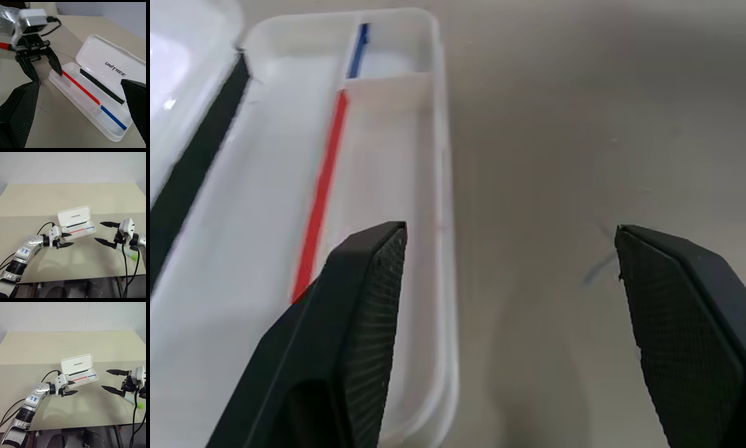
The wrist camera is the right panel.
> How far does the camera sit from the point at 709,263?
Approximately 7.2 cm.
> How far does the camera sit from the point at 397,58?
Approximately 22.0 cm.
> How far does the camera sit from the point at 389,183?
Approximately 17.1 cm.
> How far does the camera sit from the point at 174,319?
Approximately 14.1 cm.
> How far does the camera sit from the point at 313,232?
Approximately 15.1 cm.
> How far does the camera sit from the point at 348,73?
Approximately 20.4 cm.
